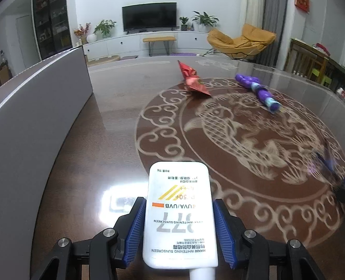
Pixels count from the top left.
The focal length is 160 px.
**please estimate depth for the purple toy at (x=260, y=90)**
I'd estimate 25.0 cm.

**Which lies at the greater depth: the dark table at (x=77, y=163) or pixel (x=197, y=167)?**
the dark table at (x=77, y=163)

